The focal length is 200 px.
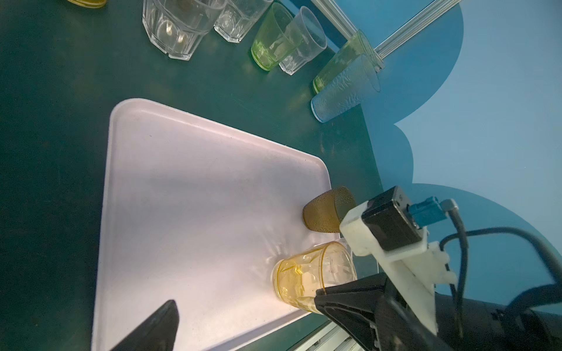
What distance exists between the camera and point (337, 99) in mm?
447

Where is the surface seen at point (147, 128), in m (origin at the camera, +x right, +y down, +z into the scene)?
(-0.146, -0.068, 0.222)

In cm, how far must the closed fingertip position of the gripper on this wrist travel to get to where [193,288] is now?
15.7

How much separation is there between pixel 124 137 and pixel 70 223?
8.8 centimetres

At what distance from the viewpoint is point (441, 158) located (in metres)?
0.623

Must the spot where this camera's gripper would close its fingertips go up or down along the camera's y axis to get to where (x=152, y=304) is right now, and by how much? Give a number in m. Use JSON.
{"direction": "down", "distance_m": 0.048}

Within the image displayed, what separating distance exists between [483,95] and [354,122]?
34.4cm

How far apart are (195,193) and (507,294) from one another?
804mm

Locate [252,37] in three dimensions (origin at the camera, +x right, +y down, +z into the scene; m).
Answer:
(-0.051, -0.295, 0.397)

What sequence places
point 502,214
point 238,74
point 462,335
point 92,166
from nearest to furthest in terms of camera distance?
point 462,335 → point 92,166 → point 238,74 → point 502,214

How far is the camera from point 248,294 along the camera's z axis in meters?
0.256

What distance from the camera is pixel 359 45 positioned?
0.436 metres

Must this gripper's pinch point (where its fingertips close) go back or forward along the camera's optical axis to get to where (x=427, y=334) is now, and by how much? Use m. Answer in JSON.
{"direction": "back", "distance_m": 0.025}

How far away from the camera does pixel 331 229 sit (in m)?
0.327

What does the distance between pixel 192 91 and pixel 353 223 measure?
26.6 centimetres

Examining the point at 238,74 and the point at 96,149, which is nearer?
the point at 96,149

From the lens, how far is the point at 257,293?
0.869ft

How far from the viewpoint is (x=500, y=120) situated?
1.763 ft

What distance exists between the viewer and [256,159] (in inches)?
12.58

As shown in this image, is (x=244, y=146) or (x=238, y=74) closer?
(x=244, y=146)

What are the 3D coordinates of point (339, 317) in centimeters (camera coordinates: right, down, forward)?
(6.5, 12.0, 20.3)

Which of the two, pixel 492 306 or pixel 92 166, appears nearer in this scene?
pixel 492 306

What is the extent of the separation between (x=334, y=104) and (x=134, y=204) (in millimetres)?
429

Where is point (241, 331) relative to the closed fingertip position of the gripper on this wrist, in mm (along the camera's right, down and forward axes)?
(-43, 105, 145)

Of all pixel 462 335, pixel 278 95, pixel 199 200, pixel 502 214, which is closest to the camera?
pixel 462 335

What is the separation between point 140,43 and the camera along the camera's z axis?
0.243 meters

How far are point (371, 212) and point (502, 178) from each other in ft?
2.199
